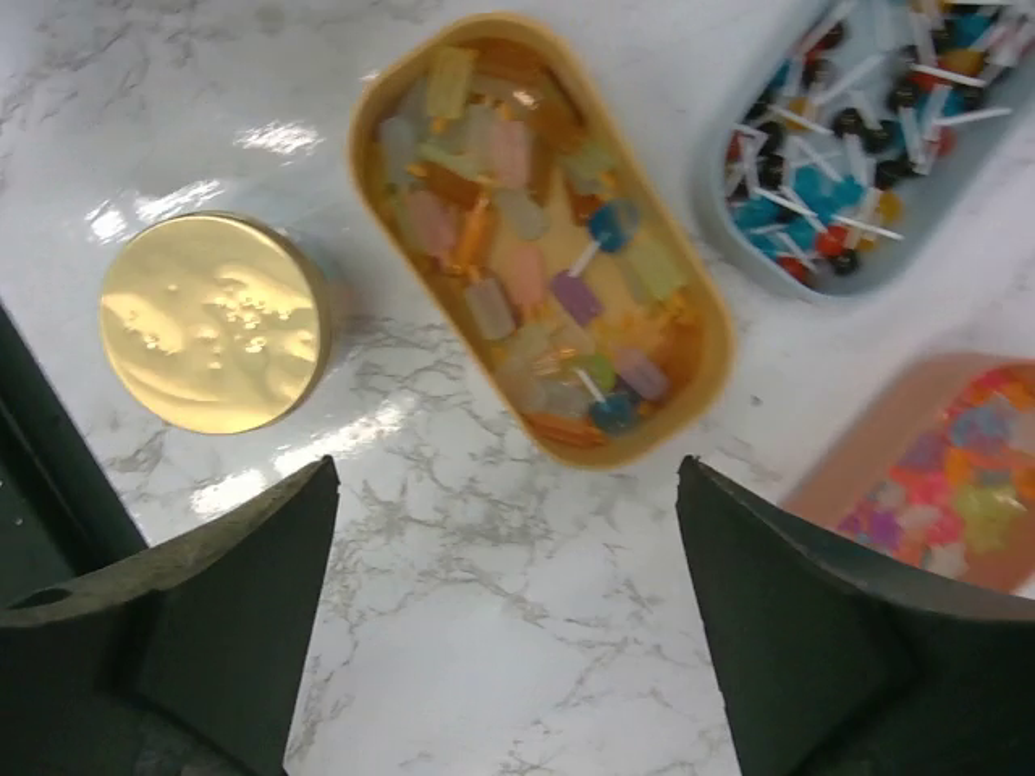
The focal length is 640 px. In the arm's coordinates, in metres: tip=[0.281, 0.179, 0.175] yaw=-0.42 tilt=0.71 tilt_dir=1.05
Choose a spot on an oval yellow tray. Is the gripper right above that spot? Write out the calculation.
Oval yellow tray: pixel (688, 403)
Spot straight below the gripper: (480, 379)
Offset right in the image ≈ 0.092 m
Offset up in the image ≈ -0.007 m
Image right, in the arm's axes = (cos(yaw), sin(yaw)) = (cos(-0.42), sin(-0.42)) = (0.913, -0.408)
Image up, in the arm's axes = (-sin(yaw), cos(yaw)) = (0.408, 0.913)
Move = offset right × image right + offset up × image up = 0.092 × (0.913, -0.408) + (-0.007) × (0.408, 0.913) = (0.081, -0.044) m
Target = tip + move = (0.281, 0.179) + (0.081, -0.044) = (0.362, 0.135) m
Length of the move = √(0.081² + (-0.044)²) = 0.092 m
Lined up (within 0.02 m)? 0.092 ≥ 0.02, so no
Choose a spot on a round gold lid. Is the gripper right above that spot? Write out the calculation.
Round gold lid: pixel (214, 316)
Spot straight below the gripper: (480, 379)
Offset right in the image ≈ -0.100 m
Offset up in the image ≈ 0.035 m
Image right, in the arm's axes = (cos(yaw), sin(yaw)) = (cos(-0.42), sin(-0.42)) = (0.913, -0.408)
Image up, in the arm's axes = (-sin(yaw), cos(yaw)) = (0.408, 0.913)
Move = offset right × image right + offset up × image up = -0.100 × (0.913, -0.408) + 0.035 × (0.408, 0.913) = (-0.077, 0.073) m
Target = tip + move = (0.281, 0.179) + (-0.077, 0.073) = (0.204, 0.252) m
Length of the move = √((-0.077)² + 0.073²) = 0.106 m
Lined up (within 0.02 m)? 0.106 ≥ 0.02, so no
